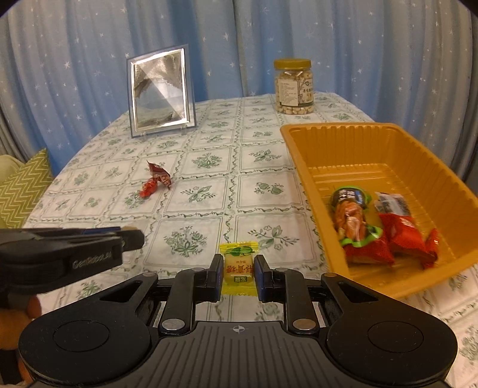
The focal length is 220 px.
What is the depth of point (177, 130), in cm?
48.9
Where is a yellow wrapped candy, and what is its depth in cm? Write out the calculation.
Location: (239, 267)
Endpoints: (239, 241), (239, 295)
Size in the image = 295 - 241 = 54 px
Real size ≈ 3.5 cm
Depth = focal length * real size / size in the image = 220 * 3.5 / 54 = 14.3 cm
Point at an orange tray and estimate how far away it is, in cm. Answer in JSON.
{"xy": [299, 155], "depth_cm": 23.9}
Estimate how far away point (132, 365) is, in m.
0.04
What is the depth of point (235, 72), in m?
0.66
